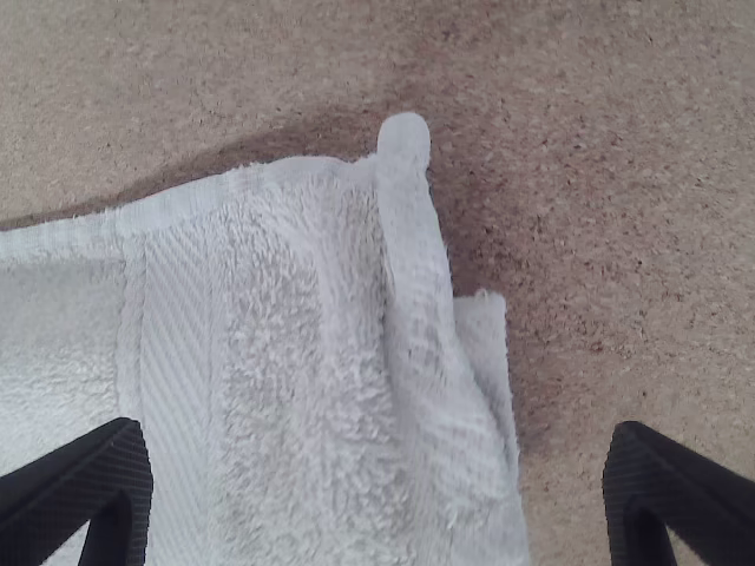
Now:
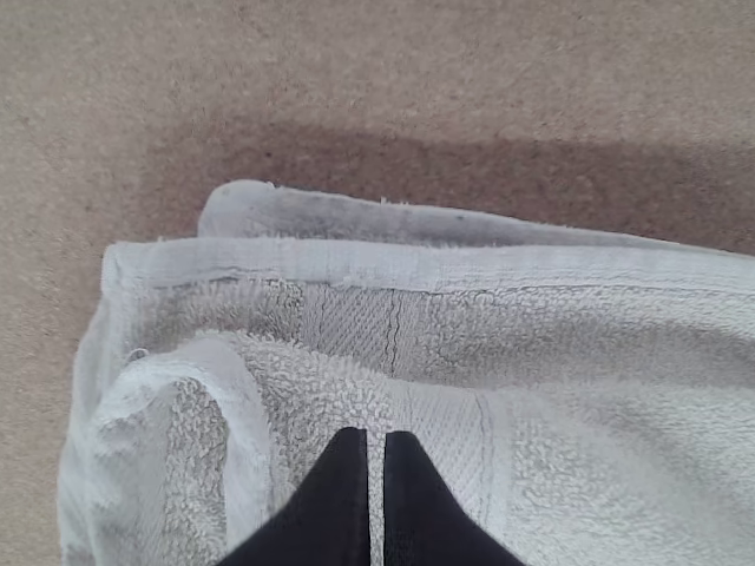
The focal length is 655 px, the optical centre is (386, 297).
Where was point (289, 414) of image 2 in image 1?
out of view
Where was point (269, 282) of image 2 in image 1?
out of view
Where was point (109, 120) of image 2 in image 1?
out of view
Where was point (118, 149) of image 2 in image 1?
out of view
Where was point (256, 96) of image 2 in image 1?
out of view
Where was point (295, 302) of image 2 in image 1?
out of view
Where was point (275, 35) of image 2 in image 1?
out of view
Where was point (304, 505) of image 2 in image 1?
on the gripper
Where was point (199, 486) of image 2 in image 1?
out of view
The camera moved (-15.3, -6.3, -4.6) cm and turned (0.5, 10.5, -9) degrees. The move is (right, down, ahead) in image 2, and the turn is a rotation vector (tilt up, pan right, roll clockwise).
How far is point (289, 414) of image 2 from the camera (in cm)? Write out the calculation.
Same point in image 1: out of view, so can't triangulate
Estimated depth ≈ 14.9 cm
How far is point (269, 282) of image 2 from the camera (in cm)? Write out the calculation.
Same point in image 1: out of view, so can't triangulate
Estimated depth ≈ 16.0 cm
